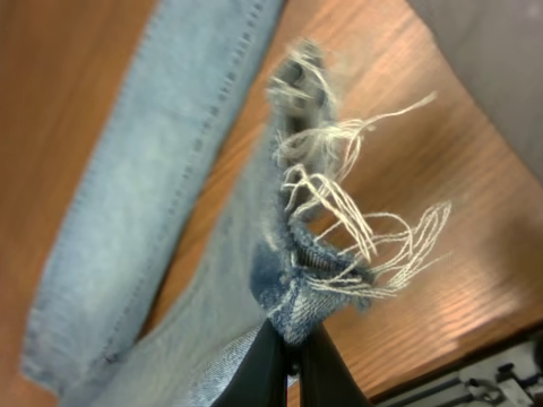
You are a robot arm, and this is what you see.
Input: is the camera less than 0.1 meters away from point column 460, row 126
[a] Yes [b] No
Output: [b]
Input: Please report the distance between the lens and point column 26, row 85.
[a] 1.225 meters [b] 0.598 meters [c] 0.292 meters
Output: [b]
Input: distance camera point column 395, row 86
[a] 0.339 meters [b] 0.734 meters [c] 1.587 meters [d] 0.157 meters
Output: [a]
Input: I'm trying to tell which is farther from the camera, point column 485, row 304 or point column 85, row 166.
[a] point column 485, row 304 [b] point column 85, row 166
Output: [b]
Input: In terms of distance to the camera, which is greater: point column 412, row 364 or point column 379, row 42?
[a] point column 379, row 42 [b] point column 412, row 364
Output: [b]
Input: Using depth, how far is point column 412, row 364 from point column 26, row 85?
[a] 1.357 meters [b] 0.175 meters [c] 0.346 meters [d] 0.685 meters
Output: [d]
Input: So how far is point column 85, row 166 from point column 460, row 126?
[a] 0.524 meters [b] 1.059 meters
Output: [a]
